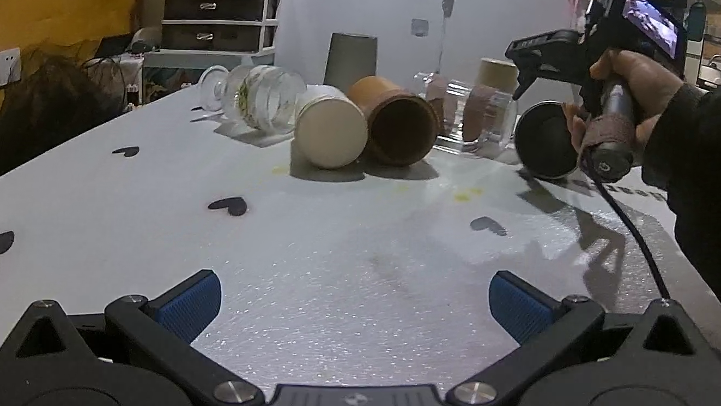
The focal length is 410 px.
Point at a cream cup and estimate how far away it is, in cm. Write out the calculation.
Pixel: (331, 132)
Edge pixels: (295, 125), (367, 129)
Span in pixels = √((367 − 295)² + (129 − 125)²) = 72 px
Actual span ≈ 6.2 cm
Depth = focal length × actual span ÷ span in pixels = 410 × 6.2 ÷ 72 = 35.3 cm
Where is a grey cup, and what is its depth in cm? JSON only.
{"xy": [351, 58], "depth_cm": 49.5}
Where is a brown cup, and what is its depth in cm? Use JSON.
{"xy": [398, 123], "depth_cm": 40.3}
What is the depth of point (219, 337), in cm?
16.6
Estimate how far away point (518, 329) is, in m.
0.114
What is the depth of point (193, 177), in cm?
31.8
